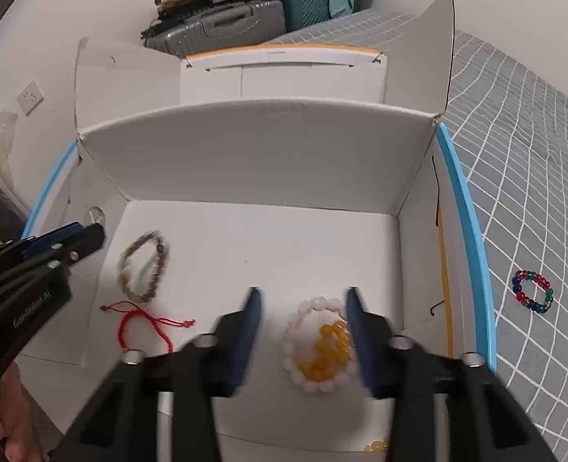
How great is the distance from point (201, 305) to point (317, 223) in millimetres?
130

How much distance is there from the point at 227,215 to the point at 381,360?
20.9 centimetres

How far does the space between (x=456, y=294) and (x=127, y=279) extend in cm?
28.1

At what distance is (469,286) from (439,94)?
129 mm

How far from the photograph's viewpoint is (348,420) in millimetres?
144

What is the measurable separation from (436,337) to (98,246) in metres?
0.219

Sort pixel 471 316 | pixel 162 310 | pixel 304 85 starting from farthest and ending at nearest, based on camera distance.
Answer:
pixel 304 85 → pixel 162 310 → pixel 471 316

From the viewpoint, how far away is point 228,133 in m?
0.176

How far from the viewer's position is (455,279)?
0.100 m

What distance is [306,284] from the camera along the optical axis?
0.205 m

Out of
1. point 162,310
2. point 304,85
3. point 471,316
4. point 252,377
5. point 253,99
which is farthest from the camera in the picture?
point 304,85

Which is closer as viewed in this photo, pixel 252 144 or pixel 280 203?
pixel 252 144

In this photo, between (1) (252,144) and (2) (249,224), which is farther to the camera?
(2) (249,224)

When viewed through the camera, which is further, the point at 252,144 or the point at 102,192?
the point at 102,192

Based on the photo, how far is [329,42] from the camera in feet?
1.800

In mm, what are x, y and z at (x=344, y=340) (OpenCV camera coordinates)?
(45, 85, 176)

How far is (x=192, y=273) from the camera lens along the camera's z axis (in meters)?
0.221

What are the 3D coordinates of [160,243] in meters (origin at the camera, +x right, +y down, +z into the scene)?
(-0.131, 0.012, 0.241)

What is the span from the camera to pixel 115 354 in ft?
0.606

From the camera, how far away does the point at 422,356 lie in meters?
0.062

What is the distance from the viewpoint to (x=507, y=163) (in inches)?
10.58

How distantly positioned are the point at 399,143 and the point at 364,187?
5.6 centimetres

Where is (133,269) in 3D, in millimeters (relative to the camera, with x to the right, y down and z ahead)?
(-161, 40, 229)
